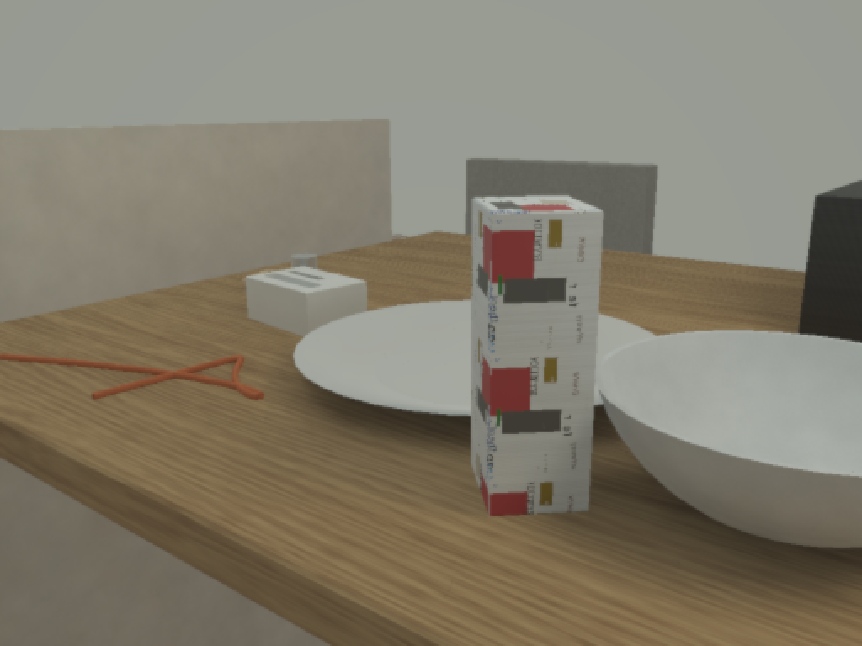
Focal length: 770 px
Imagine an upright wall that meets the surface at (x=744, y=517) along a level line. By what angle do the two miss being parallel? Roughly 43°.
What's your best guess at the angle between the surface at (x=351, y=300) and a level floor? Roughly 90°.
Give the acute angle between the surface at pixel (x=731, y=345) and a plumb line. Roughly 21°.
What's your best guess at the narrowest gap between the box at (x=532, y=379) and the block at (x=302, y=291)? Roughly 10 inches.
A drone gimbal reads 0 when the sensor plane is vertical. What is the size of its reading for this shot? Roughly 16°.
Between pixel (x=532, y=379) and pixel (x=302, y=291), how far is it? Roughly 13 inches.
